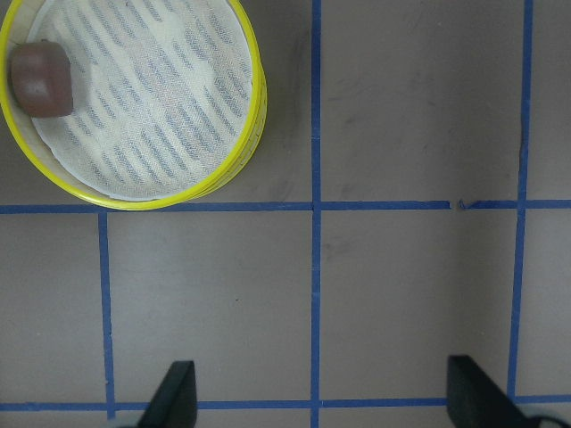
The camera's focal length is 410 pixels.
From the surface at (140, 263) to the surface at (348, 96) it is thirty centimetres.
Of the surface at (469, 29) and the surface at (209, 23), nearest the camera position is the surface at (209, 23).
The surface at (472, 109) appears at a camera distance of forty-six centimetres.
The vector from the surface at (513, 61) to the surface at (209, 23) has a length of thirty-three centimetres.
